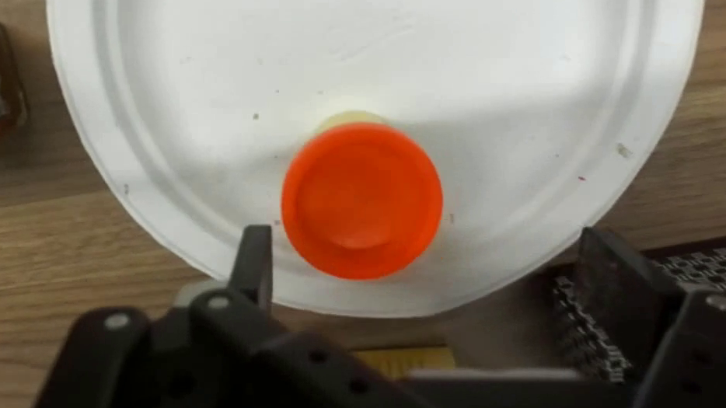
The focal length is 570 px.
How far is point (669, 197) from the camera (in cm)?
23.1
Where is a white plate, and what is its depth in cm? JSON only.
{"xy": [469, 9], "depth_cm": 20.7}
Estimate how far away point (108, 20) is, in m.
0.195
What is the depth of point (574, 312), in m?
0.209
